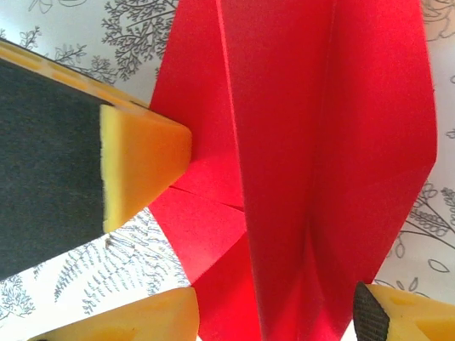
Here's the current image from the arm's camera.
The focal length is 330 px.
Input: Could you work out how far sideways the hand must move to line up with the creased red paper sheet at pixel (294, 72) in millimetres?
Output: Something like 5 mm right.
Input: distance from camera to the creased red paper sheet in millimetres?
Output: Approximately 89 mm.
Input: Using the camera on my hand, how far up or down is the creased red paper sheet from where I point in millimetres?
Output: A correction of 59 mm up.
